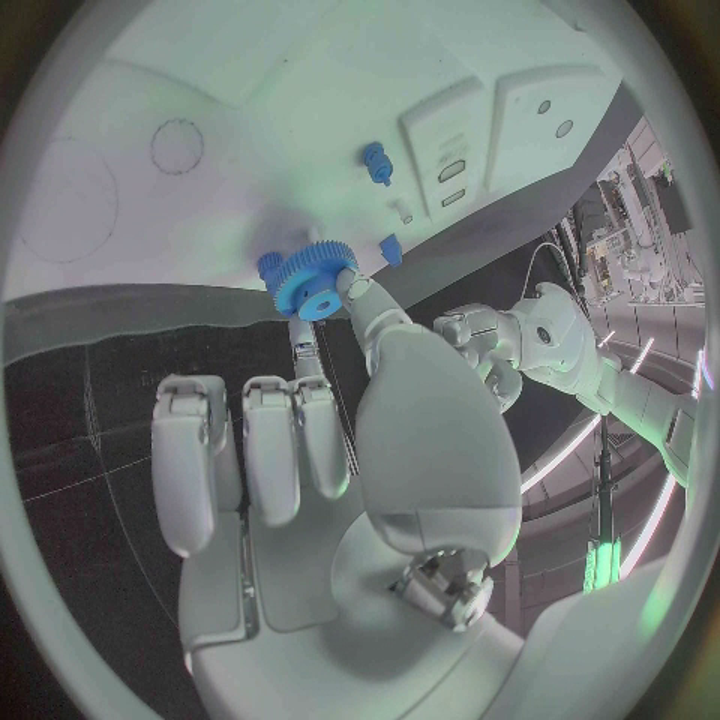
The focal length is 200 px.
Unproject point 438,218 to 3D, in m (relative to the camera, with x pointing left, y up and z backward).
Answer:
(-0.089, 0.118, -0.180)

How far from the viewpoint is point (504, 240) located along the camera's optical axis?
348 mm

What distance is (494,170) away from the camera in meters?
0.12

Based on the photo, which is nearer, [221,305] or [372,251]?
[221,305]

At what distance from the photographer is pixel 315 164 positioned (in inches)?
3.63

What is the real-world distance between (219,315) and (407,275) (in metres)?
0.30

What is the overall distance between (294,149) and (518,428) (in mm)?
1377

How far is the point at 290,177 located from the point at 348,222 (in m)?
0.07

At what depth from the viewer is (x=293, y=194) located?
105 millimetres

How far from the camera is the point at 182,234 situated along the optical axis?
8.4 cm

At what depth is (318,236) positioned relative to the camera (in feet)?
0.51

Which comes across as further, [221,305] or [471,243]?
[471,243]

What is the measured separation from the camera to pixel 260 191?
3.63 inches

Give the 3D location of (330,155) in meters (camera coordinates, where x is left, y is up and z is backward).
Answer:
(0.012, 0.091, -0.090)

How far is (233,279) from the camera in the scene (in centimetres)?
15.1

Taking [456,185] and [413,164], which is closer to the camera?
[413,164]

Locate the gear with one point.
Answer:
(308, 284)

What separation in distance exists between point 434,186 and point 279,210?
0.388 ft
